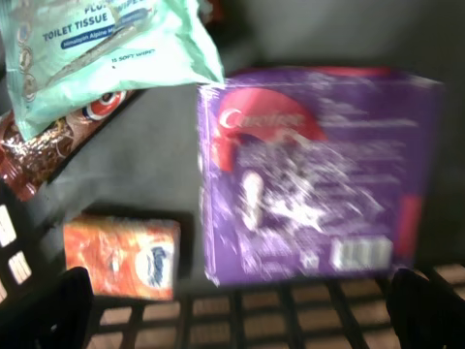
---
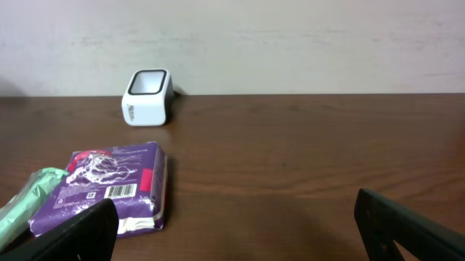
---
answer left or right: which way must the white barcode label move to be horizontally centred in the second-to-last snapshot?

left

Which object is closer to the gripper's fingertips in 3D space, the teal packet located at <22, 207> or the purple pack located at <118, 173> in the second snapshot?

purple pack

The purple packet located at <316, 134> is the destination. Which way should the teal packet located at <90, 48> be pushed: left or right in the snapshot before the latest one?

right

